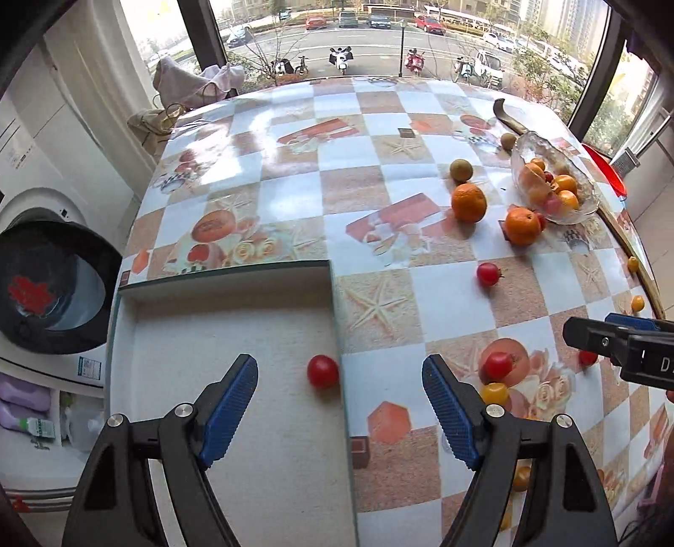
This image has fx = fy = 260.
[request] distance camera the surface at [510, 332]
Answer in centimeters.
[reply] 18.0 cm.
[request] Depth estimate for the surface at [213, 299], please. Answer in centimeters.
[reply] 20.8 cm or so.
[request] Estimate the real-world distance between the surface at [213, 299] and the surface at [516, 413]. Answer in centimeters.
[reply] About 27.3 cm apart.
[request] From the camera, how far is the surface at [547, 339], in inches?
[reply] Looks like 6.8 in.
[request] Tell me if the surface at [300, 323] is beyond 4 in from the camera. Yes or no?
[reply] yes
